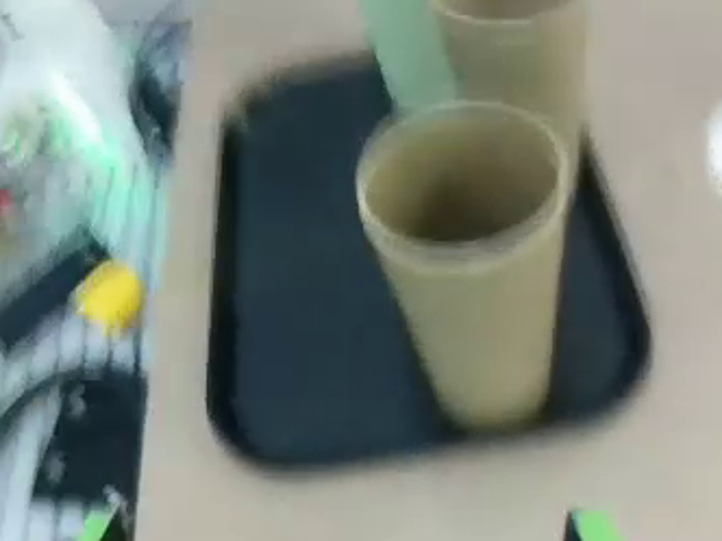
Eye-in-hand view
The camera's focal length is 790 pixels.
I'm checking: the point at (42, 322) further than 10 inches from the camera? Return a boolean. True
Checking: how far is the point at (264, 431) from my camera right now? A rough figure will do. Depth: 0.45 metres.
